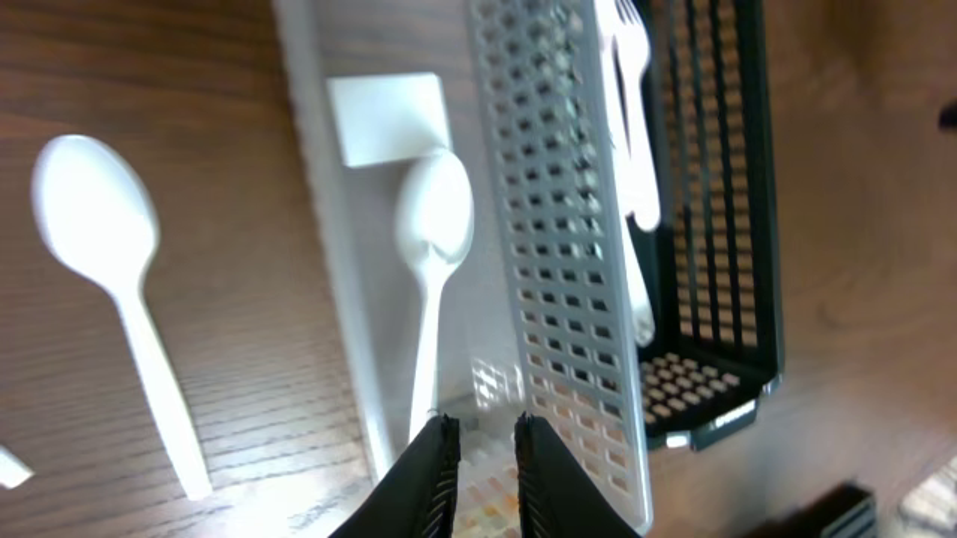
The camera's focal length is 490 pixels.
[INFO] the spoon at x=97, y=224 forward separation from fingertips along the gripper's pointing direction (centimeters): 12
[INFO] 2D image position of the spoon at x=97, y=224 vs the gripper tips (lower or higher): higher
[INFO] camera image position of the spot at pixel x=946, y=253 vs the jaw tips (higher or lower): higher
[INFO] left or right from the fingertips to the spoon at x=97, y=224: left
